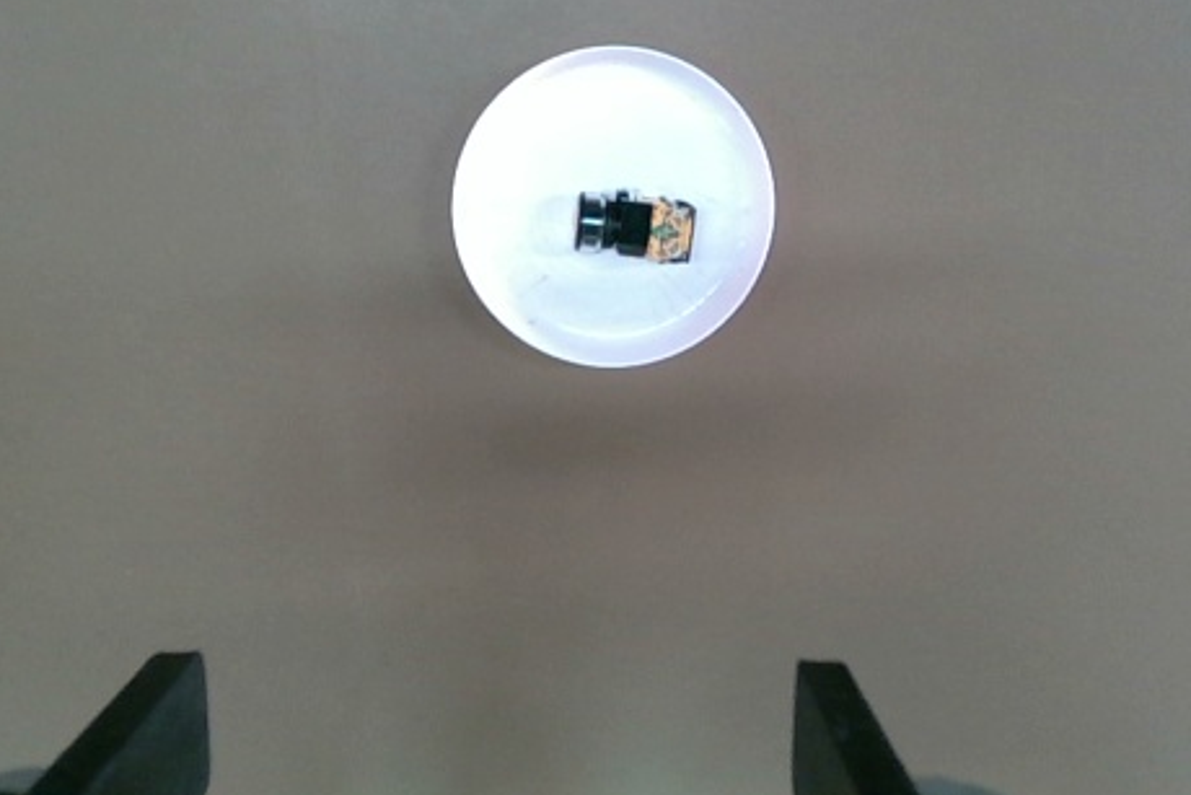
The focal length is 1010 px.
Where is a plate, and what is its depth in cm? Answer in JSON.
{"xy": [612, 120], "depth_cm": 58.1}
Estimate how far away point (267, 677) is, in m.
0.662
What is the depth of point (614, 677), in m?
0.662
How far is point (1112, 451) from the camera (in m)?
0.627
